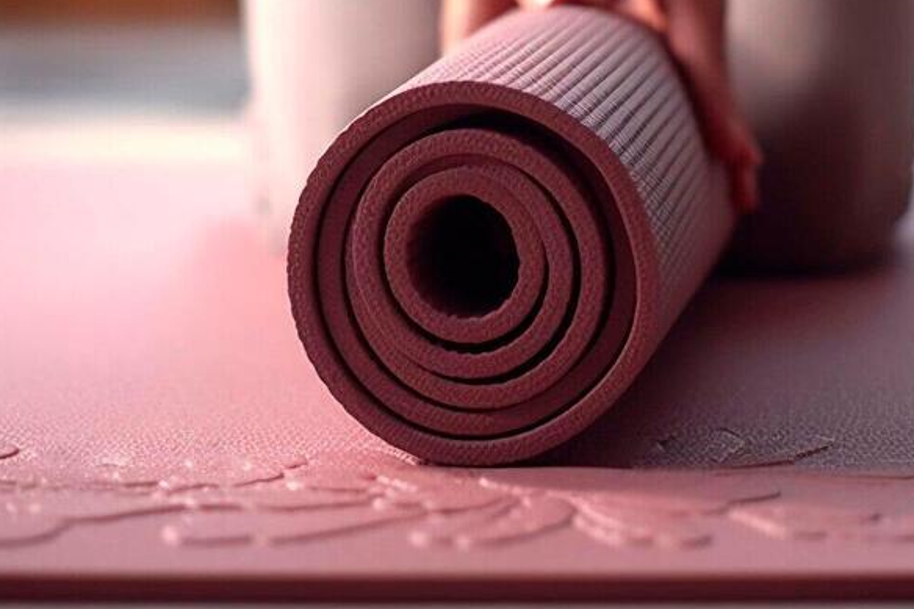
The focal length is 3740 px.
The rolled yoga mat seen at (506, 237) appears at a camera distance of 1.64 m.
